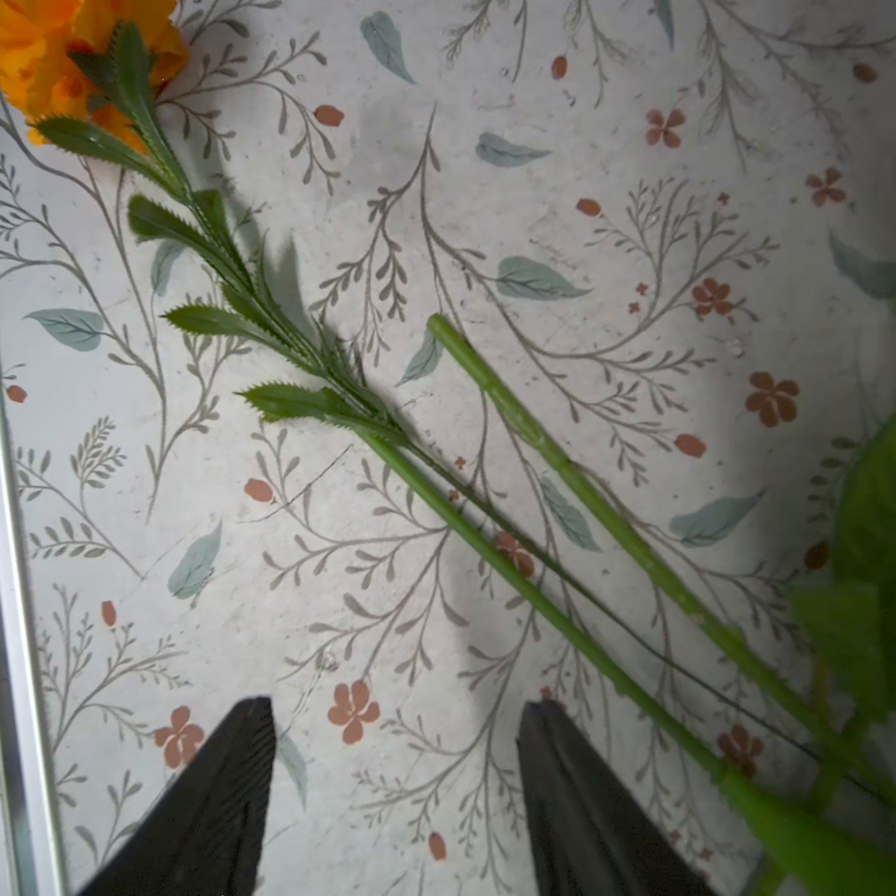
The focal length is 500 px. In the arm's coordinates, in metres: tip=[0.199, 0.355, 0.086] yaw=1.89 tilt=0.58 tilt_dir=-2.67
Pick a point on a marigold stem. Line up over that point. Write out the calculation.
Marigold stem: at (477, 539)
Going straight down, the gripper lands at: (425, 625)
Offset right in the image ≈ 0.017 m
Offset up in the image ≈ 0.028 m
Image right, in the arm's axes = (cos(yaw), sin(yaw)) = (cos(1.89), sin(1.89)) = (-0.314, 0.949)
Image up, in the arm's axes = (-sin(yaw), cos(yaw)) = (-0.949, -0.314)
Move = offset right × image right + offset up × image up = 0.017 × (-0.314, 0.949) + 0.028 × (-0.949, -0.314) = (-0.032, 0.007) m
New position = tip + move = (0.199, 0.355) + (-0.032, 0.007) = (0.167, 0.362) m
Distance to move = √((-0.032)² + 0.007²) = 0.033 m
Lined up already (within 0.02 m)? 0.033 ≥ 0.02, so no
